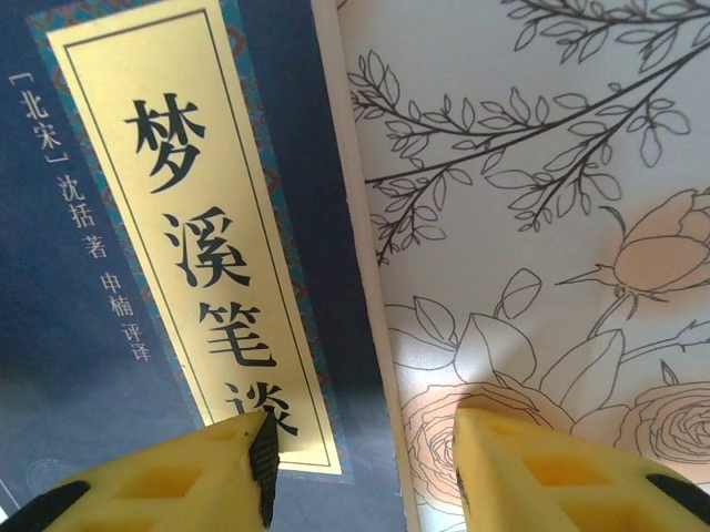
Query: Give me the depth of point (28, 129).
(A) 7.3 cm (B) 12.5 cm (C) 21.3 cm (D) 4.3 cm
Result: A
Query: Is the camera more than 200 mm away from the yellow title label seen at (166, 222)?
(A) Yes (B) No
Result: B
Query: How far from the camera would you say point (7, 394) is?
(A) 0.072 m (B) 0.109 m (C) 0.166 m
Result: B
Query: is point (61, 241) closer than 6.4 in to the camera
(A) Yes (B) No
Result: A
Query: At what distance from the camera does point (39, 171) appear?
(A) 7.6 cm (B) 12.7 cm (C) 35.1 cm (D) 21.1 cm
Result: A
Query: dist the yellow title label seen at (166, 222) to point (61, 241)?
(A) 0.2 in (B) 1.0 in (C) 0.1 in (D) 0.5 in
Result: B
